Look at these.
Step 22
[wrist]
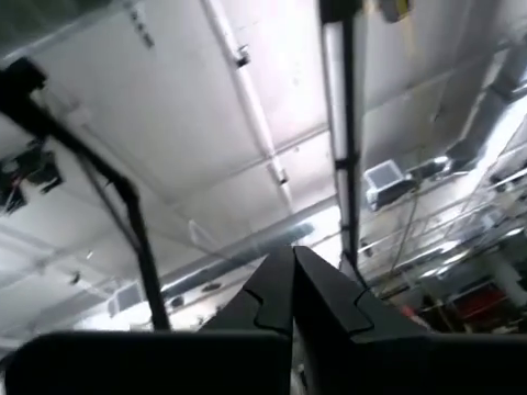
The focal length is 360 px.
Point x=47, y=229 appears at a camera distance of 1.56m.
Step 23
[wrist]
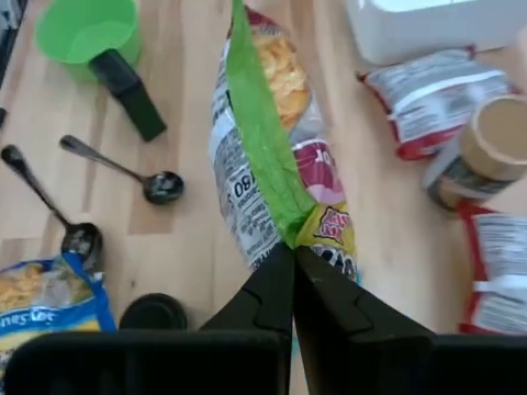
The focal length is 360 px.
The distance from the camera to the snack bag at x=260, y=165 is 0.12m.
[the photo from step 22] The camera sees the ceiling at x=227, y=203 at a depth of 1.83m.
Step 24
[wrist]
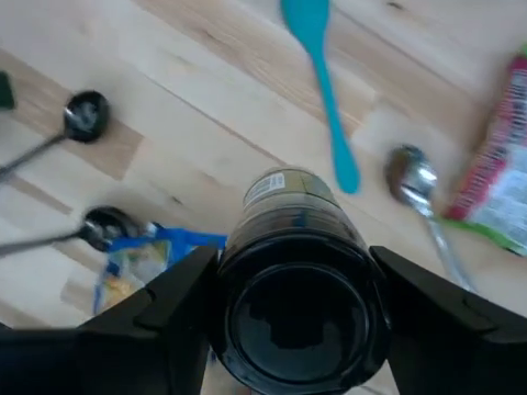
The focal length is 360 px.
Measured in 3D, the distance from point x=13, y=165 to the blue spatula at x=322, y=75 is 0.27m.
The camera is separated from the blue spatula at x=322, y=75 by 0.28m.
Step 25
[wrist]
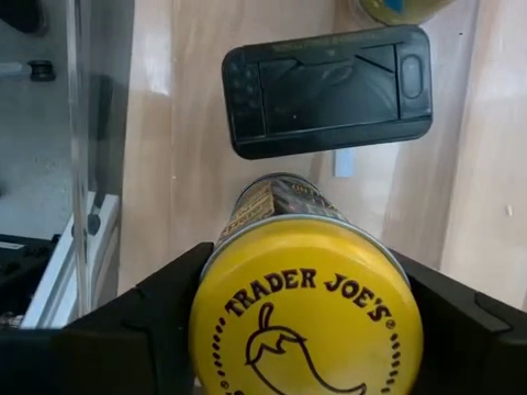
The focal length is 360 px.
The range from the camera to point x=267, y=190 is 0.12m.
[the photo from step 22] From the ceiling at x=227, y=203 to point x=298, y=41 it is 0.89m.
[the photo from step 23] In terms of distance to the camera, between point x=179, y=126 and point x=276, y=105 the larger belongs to point x=179, y=126.
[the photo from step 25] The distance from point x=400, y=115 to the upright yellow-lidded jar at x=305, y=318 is 0.06m.
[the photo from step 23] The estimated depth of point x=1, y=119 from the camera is 0.42m.
